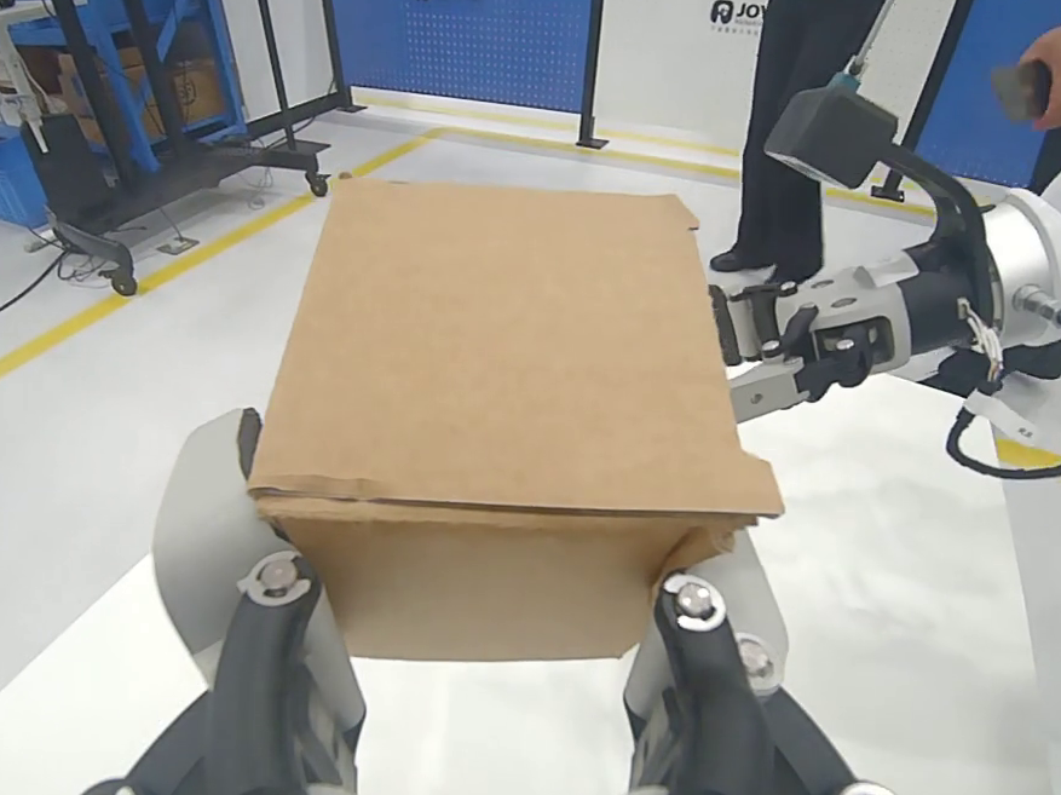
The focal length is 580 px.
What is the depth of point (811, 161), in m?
0.23
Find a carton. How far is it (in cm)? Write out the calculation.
Position in the image: (502, 356)
Endpoints: (267, 413), (738, 438)
Span in pixels = √((738 − 267)² + (438 − 413)²) = 472 px
Real span ≈ 7.6 cm
Depth = focal length × real span ÷ span in pixels = 580 × 7.6 ÷ 472 = 9.3 cm
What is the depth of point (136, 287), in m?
1.85
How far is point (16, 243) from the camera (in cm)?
213.5
